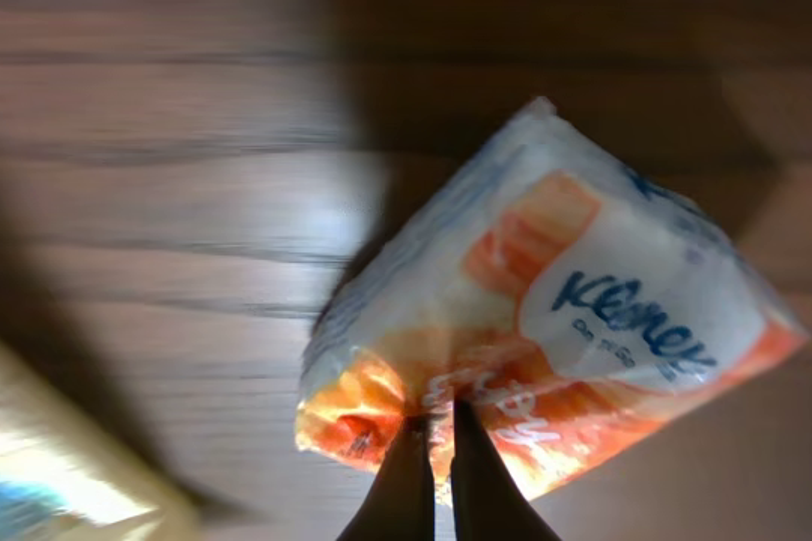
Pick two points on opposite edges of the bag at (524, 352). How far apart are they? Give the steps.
True size ~ 5.8 cm
Opposite edges: (401, 229), (621, 449)
Size in the image = sqrt((621 - 401)**2 + (449 - 229)**2) = 311 px
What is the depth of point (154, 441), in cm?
13.1
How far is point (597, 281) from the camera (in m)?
0.074
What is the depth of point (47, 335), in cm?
11.1
